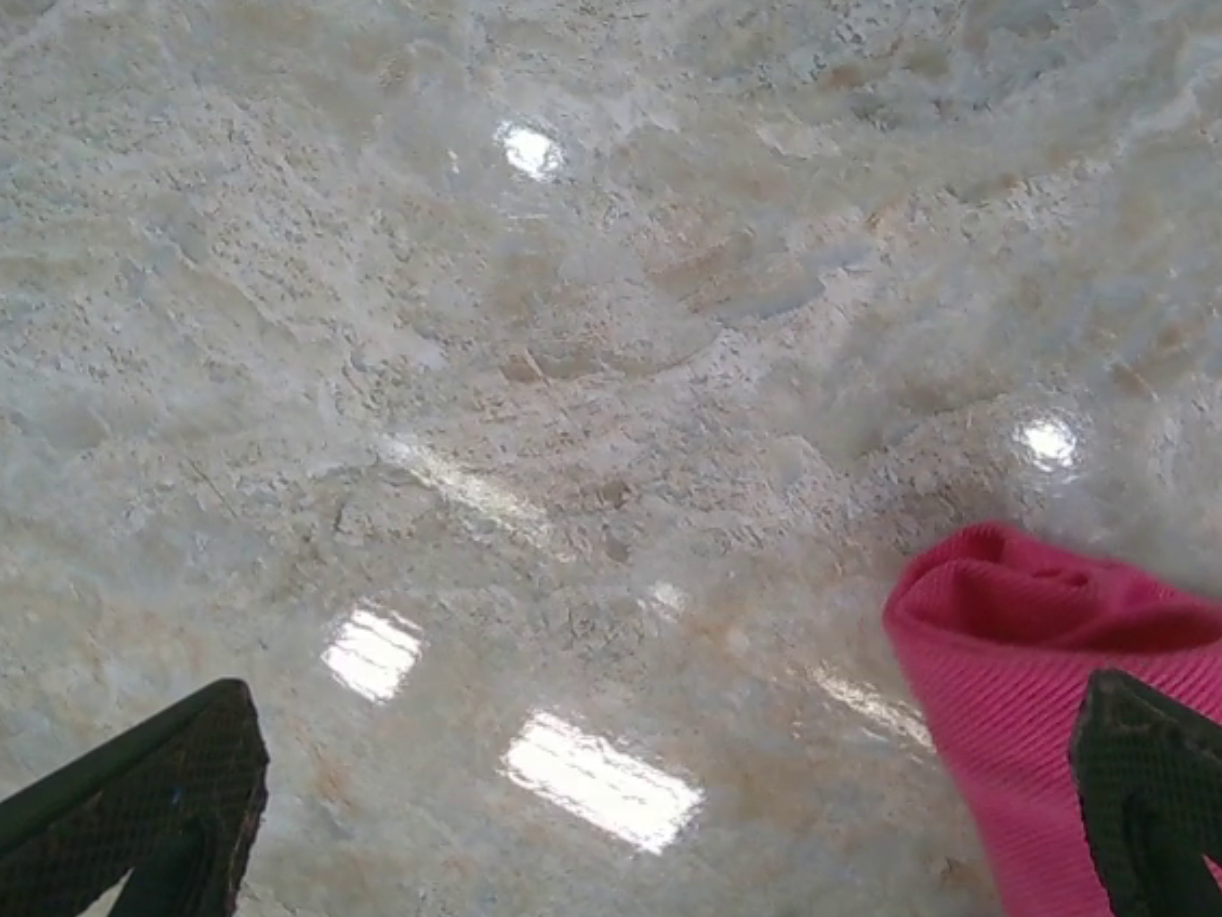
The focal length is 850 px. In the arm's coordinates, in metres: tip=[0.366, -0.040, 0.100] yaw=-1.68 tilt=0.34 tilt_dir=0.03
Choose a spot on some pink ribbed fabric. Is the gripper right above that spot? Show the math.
Pink ribbed fabric: pixel (1004, 619)
Spot straight below the gripper: (688, 522)
Gap right in the image ≈ 0.065 m
Gap up in the image ≈ -0.017 m
Image right, in the arm's axes = (cos(yaw), sin(yaw)) = (cos(-1.68), sin(-1.68)) = (-0.109, -0.994)
Image up, in the arm's axes = (-sin(yaw), cos(yaw)) = (0.994, -0.109)
Move = gap right × image right + gap up × image up = 0.065 × (-0.109, -0.994) + (-0.017) × (0.994, -0.109) = (-0.024, -0.063) m
Goal = tip + move = (0.366, -0.040) + (-0.024, -0.063) = (0.342, -0.103) m
Length of the move = √((-0.024)² + (-0.063)²) = 0.067 m
Lined up (within 0.02 m)? 0.067 ≥ 0.02, so no
